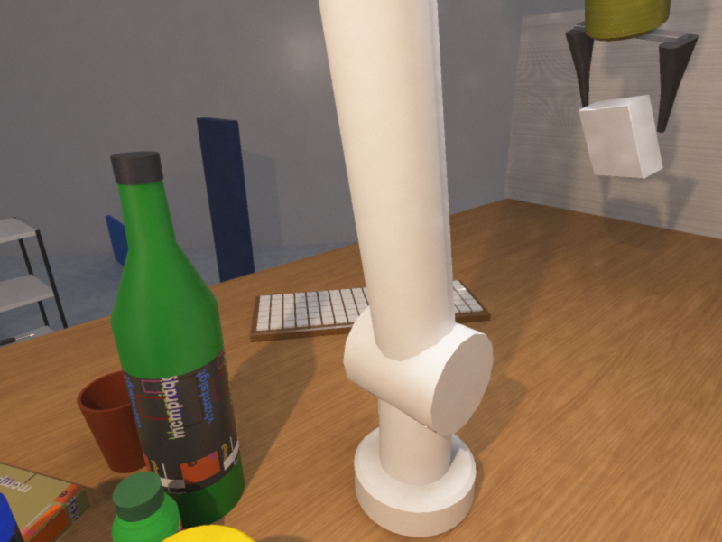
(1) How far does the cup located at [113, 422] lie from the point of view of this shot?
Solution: 414 mm.
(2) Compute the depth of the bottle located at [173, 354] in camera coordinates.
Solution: 328 mm.
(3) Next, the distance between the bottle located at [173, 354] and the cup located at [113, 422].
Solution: 144 mm.
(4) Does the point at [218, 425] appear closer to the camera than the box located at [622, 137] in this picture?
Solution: Yes.
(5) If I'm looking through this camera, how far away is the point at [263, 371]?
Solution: 598 mm.
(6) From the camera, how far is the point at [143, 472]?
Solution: 325 mm.
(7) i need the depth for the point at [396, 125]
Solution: 251 mm.
